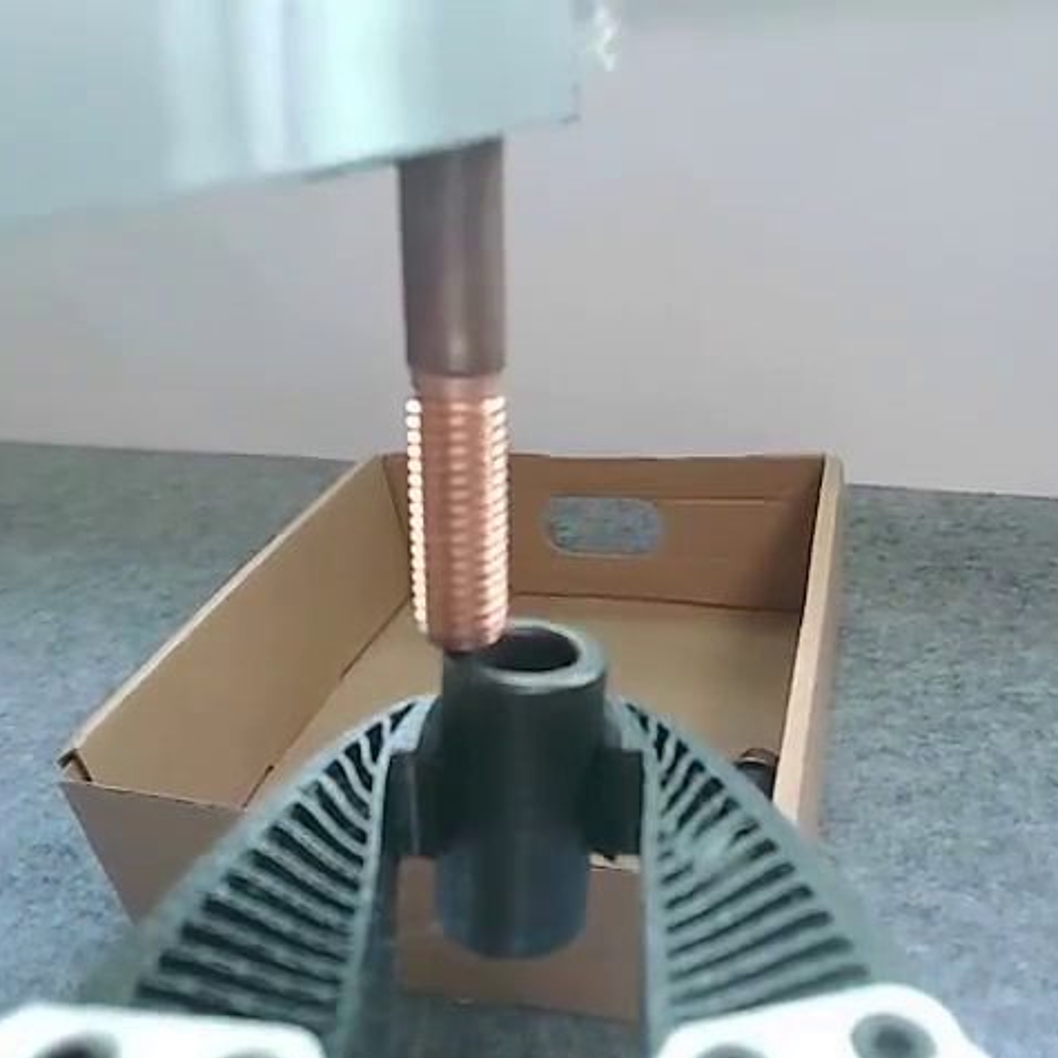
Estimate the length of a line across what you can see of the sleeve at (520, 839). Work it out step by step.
Actual span ~ 4.0 cm
Endpoints: (503, 958), (552, 627)
Span in pixels = sqrt((552 - 503)**2 + (958 - 627)**2) = 335 px
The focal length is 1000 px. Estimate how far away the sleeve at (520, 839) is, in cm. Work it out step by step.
Distance from the camera = focal length * actual span / span in pixels = 1000 * 4.0 / 335 = 11.9 cm
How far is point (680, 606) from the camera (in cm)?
39.7
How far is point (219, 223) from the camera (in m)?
0.509
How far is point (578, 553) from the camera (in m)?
0.398
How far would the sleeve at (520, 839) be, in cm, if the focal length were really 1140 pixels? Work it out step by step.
Distance from the camera = focal length * actual span / span in pixels = 1140 * 4.0 / 335 = 13.6 cm
